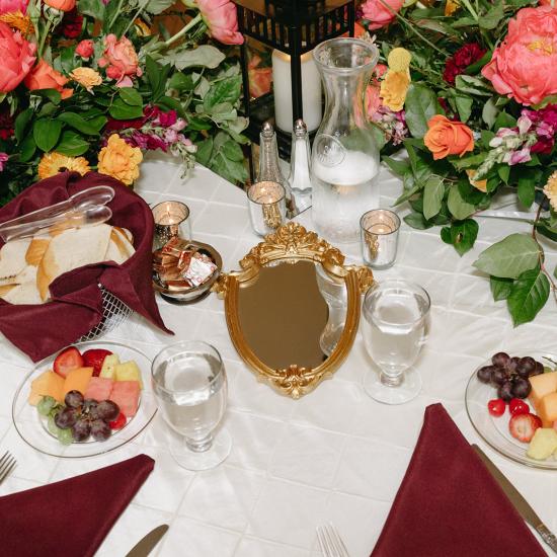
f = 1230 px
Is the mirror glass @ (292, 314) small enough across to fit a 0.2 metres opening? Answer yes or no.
Yes
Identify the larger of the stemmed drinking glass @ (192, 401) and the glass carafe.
The glass carafe wins.
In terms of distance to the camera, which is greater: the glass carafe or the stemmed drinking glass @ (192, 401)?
Looks like the glass carafe.
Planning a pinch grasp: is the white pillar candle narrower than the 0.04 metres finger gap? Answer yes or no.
No
